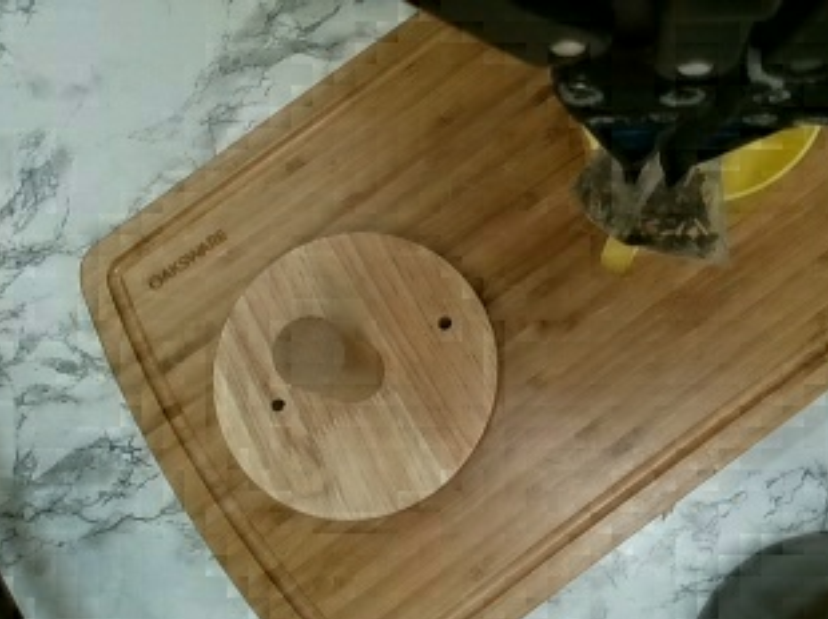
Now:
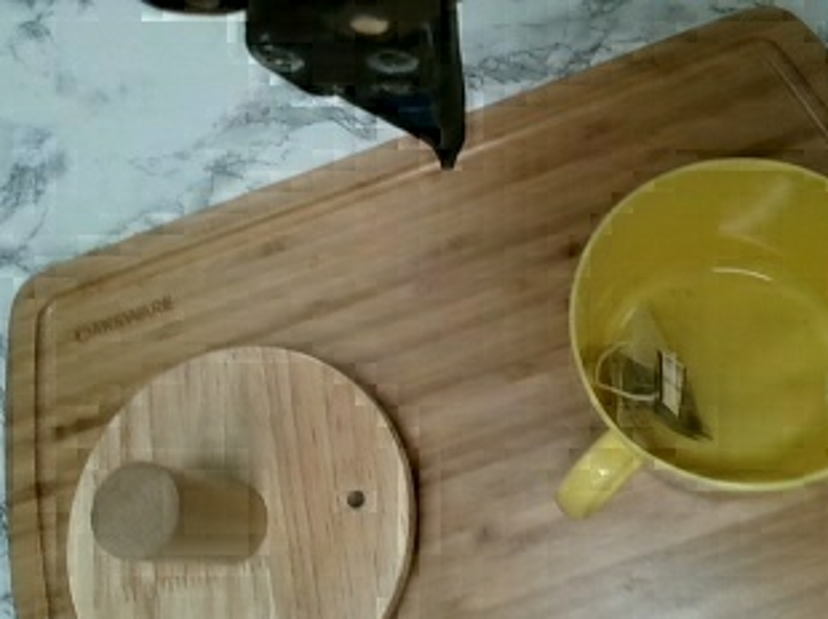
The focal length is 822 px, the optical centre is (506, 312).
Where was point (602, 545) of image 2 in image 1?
[633, 301]
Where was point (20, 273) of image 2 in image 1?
[65, 257]
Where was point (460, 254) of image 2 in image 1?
[451, 126]
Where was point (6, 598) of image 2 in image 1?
[165, 511]
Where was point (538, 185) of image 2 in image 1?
[494, 55]
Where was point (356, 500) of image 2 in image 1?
[445, 323]
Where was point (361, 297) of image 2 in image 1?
[383, 182]
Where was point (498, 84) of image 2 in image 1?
out of view
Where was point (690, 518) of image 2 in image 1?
[690, 262]
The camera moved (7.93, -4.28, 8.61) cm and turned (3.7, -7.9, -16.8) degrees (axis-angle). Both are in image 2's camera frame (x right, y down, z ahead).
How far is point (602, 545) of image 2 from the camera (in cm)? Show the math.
Match in image 1: (633, 301)
Lens distortion: small
Corrected for the turn = (633, 301) rotated by (-3.7, 7.9, 16.8) degrees = (741, 409)
Disparity in x = 741 - 602 = 139 px
Pixels from centre = 741 - 506 = 235 px
Depth = (focal length · move right - pixels from centre · move ahead) / disparity = (822 · 7.93 - 235 · 8.61) / 139 = (6518.46 - 2023.35) / 139 = 4495.11 / 139 = 32.3 cm
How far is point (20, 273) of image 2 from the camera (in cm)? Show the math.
Match in image 1: (65, 257)
Lens distortion: small
Corrected for the turn = (65, 257) rotated by (-3.7, 7.9, 16.8) degrees = (227, 210)
Disparity in x = 227 - 20 = 207 px
Pixels from centre = 227 - 506 = -279 px
Depth = (focal length · move right - pixels from centre · move ahead) / disparity = (822 · 7.93 - (-279) · 8.61) / 207 = (6518.46 - (-2402.19)) / 207 = 8920.65 / 207 = 43.1 cm
